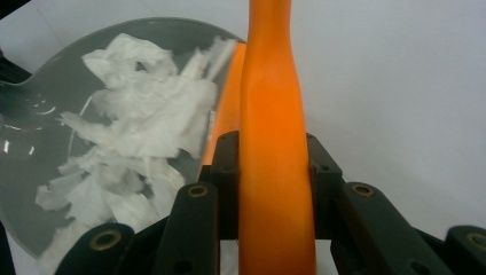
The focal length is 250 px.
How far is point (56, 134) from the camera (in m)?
0.20
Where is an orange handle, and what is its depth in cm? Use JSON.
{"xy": [277, 243], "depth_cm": 7.3}
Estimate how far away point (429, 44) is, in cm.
16.4
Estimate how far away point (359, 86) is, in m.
0.16
